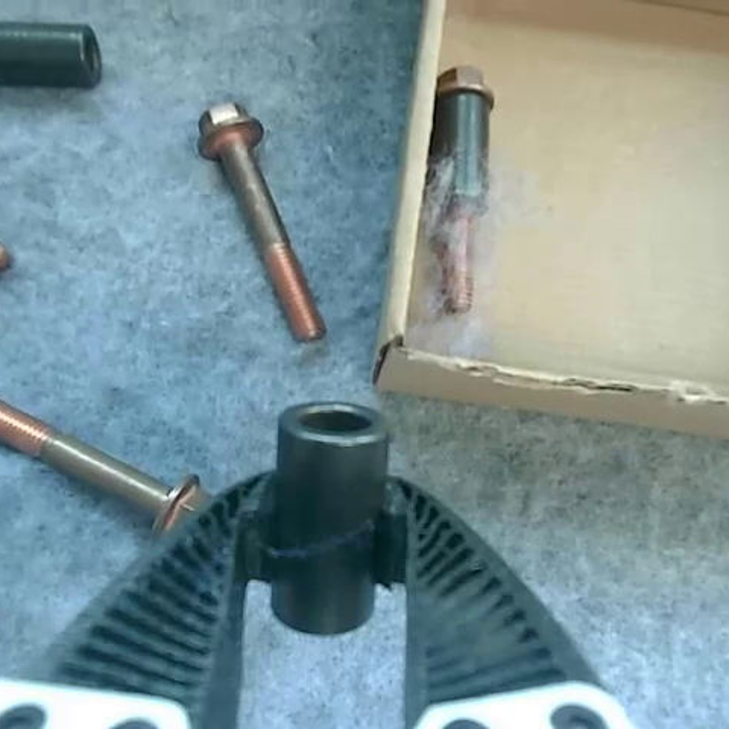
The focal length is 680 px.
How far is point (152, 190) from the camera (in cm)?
21.2
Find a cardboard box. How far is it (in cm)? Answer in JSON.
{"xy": [653, 295], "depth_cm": 21.3}
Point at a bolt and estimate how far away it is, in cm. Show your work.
Position in the image: (231, 132)
Edge pixels: (214, 106), (324, 326)
Apparent size = sqrt((324 - 214)^2 + (326 - 106)^2) = 246 px
True size ≈ 7.3 cm
Distance = focal length * true size / apparent size = 680 * 7.3 / 246 = 20.2 cm
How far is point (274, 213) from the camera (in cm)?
20.4
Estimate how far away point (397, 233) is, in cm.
16.0
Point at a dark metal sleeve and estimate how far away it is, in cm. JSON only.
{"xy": [12, 53], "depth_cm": 20.5}
